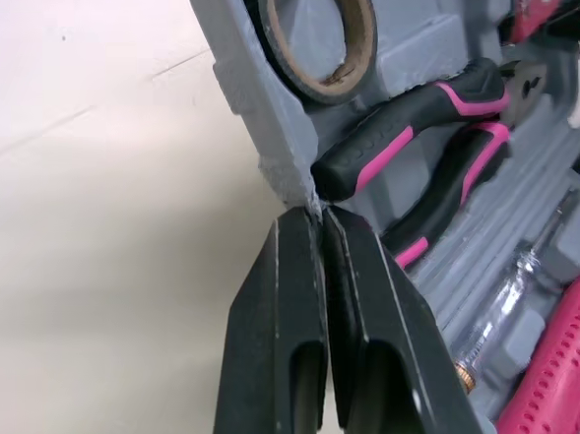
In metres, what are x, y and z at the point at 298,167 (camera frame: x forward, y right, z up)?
(0.089, 0.002, 0.011)

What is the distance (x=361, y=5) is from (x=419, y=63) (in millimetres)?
36

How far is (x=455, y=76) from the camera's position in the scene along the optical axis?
14.4cm

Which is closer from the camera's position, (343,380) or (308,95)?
(343,380)

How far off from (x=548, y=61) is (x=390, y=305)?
0.215m

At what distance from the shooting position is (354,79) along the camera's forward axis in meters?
0.109

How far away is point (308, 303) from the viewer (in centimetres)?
6.2

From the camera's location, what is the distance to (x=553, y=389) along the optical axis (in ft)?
0.397

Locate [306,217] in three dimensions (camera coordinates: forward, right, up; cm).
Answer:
(8.3, 0.4, 0.0)

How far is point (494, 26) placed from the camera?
163 millimetres

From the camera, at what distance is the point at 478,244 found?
151 millimetres

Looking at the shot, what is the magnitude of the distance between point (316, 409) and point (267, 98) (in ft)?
0.198

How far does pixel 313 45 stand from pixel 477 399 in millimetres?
122

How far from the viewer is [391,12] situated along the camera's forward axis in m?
0.124

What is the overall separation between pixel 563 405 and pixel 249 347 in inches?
4.59

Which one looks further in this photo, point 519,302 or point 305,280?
point 519,302

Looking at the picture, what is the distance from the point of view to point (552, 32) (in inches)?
7.91

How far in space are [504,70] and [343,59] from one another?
0.102 meters

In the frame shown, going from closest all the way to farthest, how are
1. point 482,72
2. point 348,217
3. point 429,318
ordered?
1. point 429,318
2. point 348,217
3. point 482,72

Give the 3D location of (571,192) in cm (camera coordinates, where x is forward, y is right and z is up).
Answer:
(18.1, 13.5, 1.2)

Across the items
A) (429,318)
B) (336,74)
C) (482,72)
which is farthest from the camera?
(482,72)

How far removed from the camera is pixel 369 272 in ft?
0.219

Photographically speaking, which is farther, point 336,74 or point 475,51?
point 475,51
